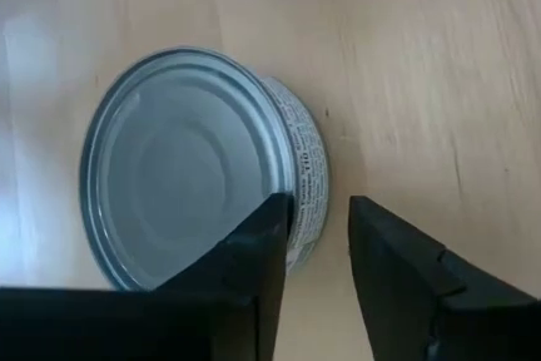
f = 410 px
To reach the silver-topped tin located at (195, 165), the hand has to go left.
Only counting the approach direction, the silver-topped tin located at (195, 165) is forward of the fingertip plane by 1.4 centimetres.
